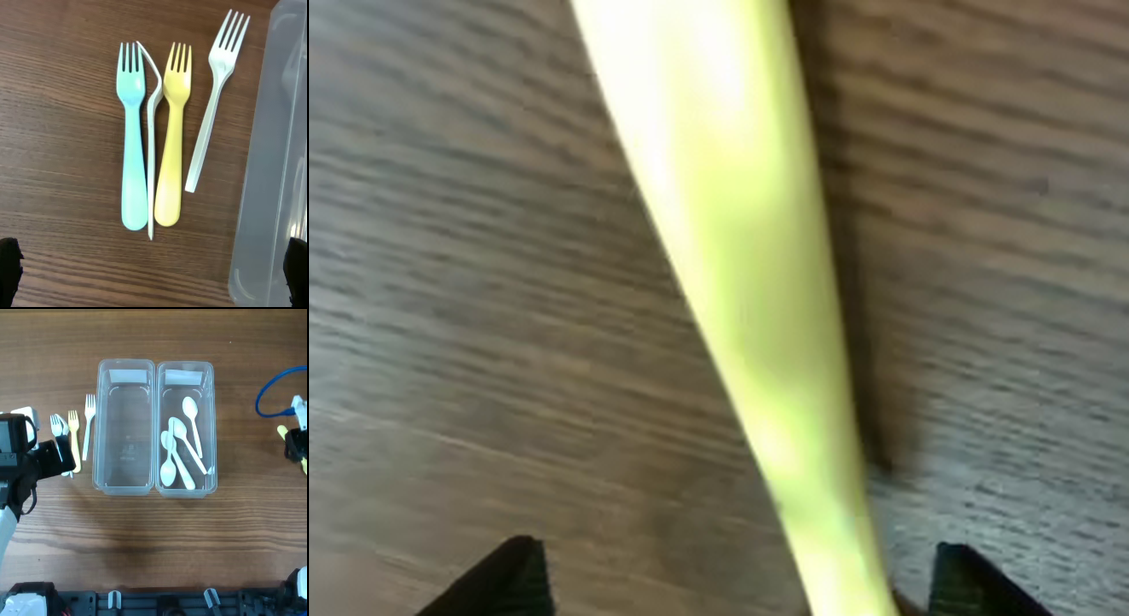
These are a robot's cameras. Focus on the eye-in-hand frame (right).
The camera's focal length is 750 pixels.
In gripper terms, how much left/right and up/down until the tool tip points at the yellow spoon at (722, 190)?
=> left by 0.2 cm; up by 4.7 cm
What's the camera's distance to the yellow spoon at (722, 190)?
=> about 8.6 cm
